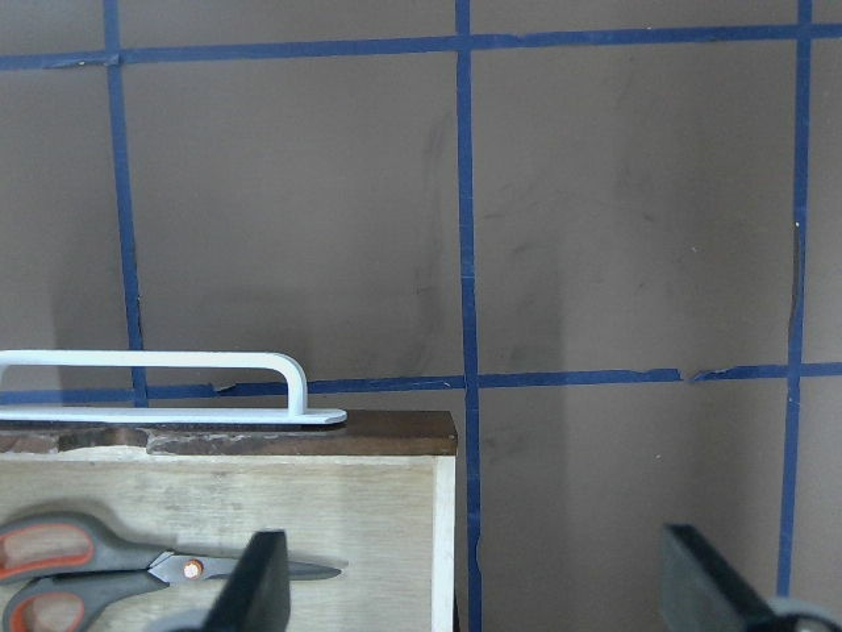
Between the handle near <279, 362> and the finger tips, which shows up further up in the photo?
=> the handle near <279, 362>
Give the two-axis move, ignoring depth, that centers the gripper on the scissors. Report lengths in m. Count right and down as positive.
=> -0.203, 0.095
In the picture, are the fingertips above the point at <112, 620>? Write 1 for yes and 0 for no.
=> 1
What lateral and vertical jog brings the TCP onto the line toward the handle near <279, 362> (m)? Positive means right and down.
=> -0.084, -0.022
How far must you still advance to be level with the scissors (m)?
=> 0.168
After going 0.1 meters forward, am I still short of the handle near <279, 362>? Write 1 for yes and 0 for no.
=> 1
